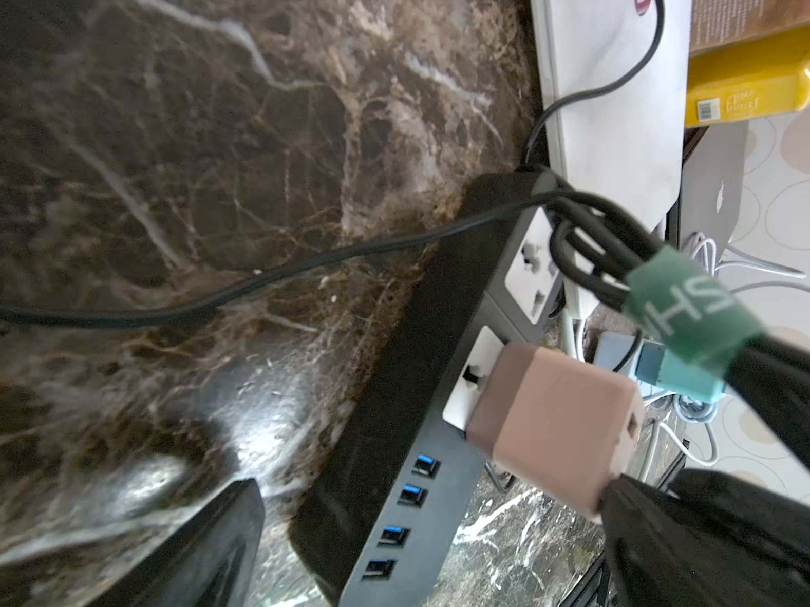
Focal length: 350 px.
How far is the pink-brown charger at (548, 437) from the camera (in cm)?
10.7
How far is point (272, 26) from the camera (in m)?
0.09
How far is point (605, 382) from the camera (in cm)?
10.7
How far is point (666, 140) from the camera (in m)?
0.26
